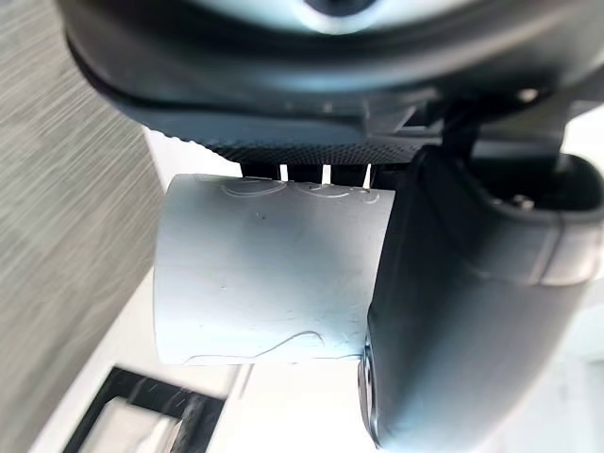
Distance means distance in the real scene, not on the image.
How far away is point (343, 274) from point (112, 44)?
0.069m

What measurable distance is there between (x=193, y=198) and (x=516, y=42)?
0.082 meters

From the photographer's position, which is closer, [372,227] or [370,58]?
[370,58]

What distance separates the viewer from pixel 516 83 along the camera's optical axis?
0.044 metres

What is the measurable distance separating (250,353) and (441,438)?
0.054 metres

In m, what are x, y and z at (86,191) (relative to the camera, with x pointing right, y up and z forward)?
(-0.803, 0.170, 0.990)

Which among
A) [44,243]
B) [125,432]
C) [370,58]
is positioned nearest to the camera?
[370,58]

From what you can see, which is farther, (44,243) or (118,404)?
(118,404)

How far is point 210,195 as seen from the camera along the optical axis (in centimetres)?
8.7

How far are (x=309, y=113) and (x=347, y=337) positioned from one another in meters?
0.061

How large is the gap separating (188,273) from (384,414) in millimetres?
64

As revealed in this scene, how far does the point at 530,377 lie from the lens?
0.170 ft

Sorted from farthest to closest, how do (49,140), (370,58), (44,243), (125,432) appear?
(125,432) → (44,243) → (49,140) → (370,58)

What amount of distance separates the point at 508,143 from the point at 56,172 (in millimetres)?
1172

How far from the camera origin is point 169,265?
0.082 metres

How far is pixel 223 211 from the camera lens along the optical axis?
86 mm

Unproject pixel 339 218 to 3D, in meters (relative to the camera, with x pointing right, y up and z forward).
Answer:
(0.007, 0.007, 0.088)

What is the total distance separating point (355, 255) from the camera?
0.084 metres

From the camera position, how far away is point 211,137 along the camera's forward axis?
63mm

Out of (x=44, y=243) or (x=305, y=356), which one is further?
(x=44, y=243)

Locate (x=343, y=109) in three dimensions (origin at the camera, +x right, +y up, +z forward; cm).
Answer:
(0.5, 2.3, 5.1)

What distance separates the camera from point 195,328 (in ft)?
0.273

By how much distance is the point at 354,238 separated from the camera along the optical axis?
0.281 feet
